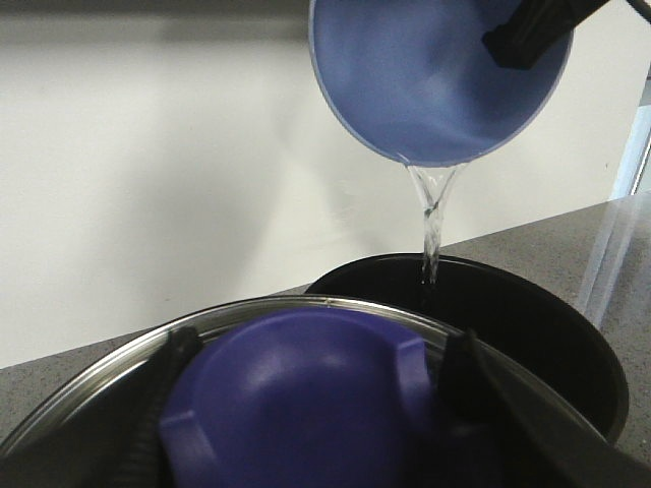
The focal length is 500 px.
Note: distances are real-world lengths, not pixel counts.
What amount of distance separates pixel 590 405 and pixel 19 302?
413 mm

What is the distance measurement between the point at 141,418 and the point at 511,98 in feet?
0.874

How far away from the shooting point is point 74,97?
36.7 centimetres

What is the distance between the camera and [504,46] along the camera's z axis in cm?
25.9

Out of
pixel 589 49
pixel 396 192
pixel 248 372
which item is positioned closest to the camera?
pixel 248 372

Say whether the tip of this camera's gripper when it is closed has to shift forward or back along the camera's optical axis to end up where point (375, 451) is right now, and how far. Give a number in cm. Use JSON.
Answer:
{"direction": "back", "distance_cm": 2.6}

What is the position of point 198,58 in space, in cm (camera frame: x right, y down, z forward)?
(-10.1, -13.1, 39.9)

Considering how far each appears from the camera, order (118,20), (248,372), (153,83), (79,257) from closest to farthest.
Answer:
(248,372)
(118,20)
(153,83)
(79,257)

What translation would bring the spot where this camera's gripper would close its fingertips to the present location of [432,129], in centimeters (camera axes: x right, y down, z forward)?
(6.4, -8.9, 18.3)

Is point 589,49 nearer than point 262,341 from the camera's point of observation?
No

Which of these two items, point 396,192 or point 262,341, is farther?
point 396,192

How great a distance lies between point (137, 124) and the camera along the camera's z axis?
396 millimetres

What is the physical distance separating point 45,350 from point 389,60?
37.6 centimetres

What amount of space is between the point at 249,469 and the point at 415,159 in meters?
0.224

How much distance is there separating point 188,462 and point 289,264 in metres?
0.452

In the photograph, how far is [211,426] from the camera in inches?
3.28

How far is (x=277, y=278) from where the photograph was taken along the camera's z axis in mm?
530

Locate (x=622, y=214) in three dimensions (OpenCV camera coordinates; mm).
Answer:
(432, -14, 739)

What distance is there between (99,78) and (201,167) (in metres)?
0.105

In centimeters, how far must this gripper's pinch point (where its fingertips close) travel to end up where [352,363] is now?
1.9

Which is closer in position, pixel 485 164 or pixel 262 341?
pixel 262 341

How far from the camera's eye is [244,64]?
0.419 m

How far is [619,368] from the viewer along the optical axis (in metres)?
0.251

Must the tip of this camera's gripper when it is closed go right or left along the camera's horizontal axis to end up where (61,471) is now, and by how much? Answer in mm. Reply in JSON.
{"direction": "left", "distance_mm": 31}

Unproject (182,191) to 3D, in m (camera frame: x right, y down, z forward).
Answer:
(-0.125, -0.028, 0.438)

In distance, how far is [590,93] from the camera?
64.6 cm

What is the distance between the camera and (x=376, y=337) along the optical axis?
10.0 cm
